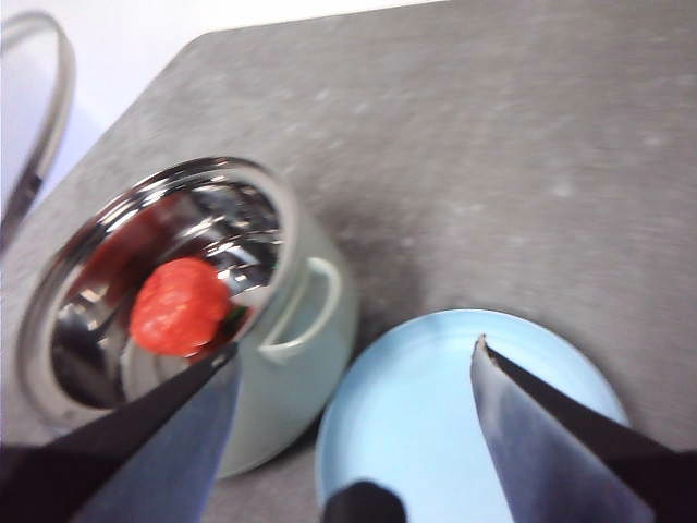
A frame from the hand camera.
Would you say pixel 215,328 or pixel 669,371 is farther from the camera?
pixel 215,328
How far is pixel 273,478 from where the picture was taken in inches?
14.9 inches
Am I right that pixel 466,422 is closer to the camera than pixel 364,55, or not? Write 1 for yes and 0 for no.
1
